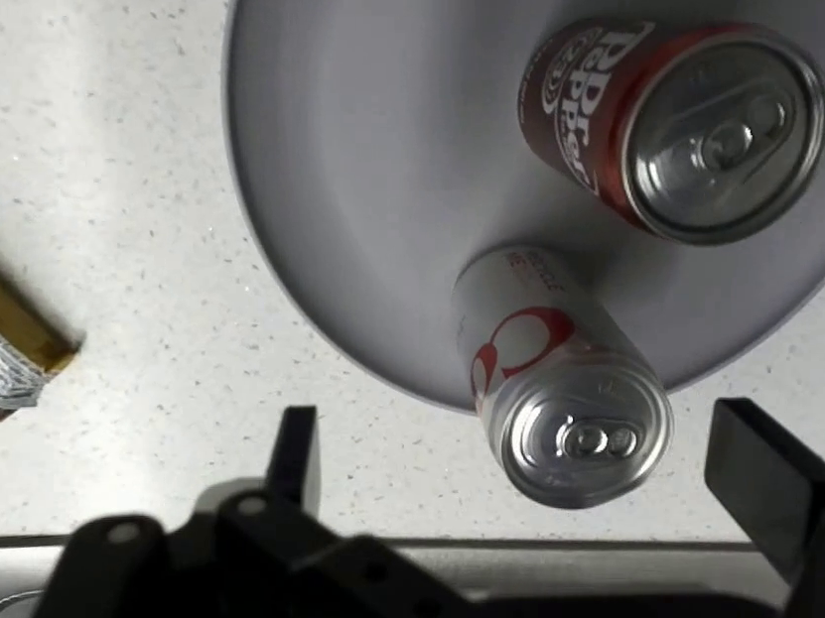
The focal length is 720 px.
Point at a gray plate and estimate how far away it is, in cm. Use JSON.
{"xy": [351, 180], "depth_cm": 28.6}
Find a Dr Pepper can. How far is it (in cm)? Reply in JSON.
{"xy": [674, 133], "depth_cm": 18.2}
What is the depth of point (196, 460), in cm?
34.3
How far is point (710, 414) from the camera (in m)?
0.354
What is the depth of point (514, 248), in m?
0.296
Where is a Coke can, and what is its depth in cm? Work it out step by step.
Position in the image: (564, 382)
Endpoints: (481, 422), (620, 330)
Span in pixels = √((620 − 481)² + (422 − 330)²) = 167 px
Actual span ≈ 5.3 cm
Distance = focal length × actual span ÷ span in pixels = 720 × 5.3 ÷ 167 = 22.9 cm
